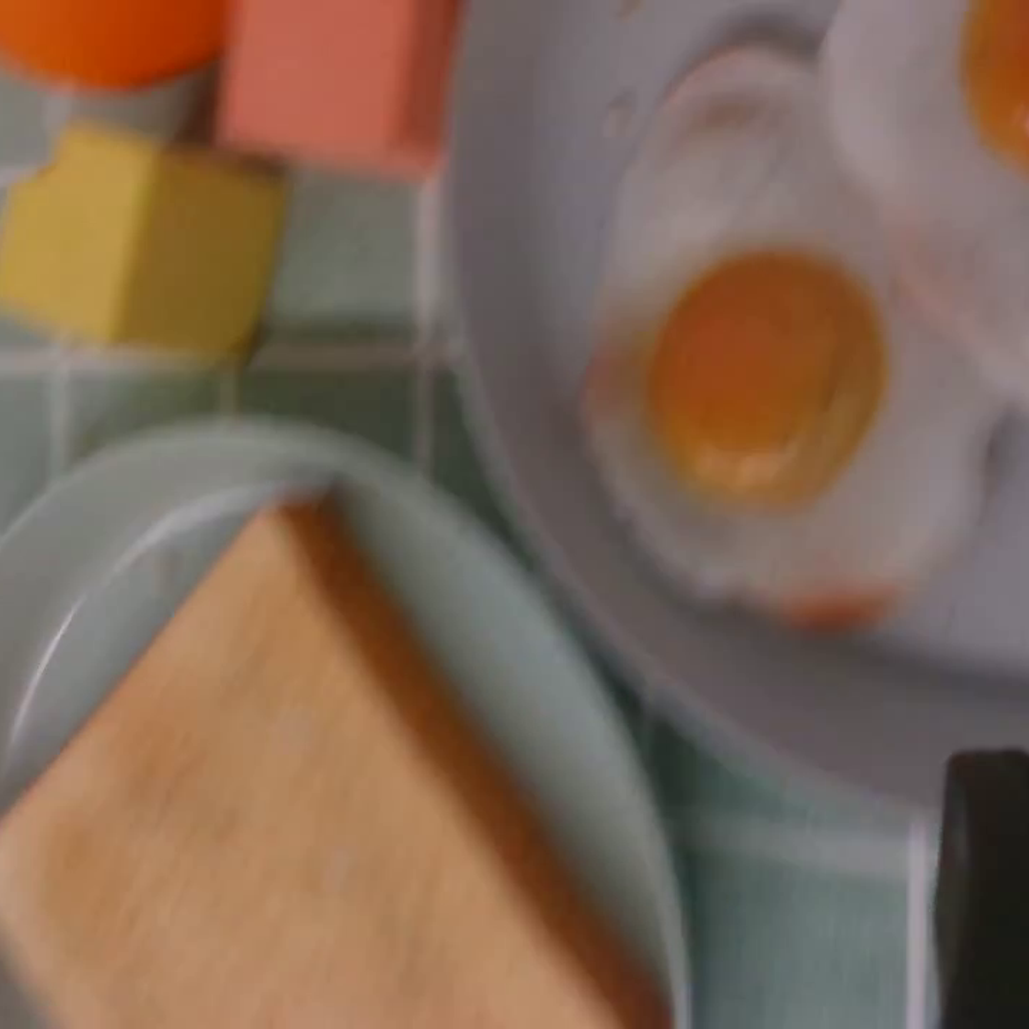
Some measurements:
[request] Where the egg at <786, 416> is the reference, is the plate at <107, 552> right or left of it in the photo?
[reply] left
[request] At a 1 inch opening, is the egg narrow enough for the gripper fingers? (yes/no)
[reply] no
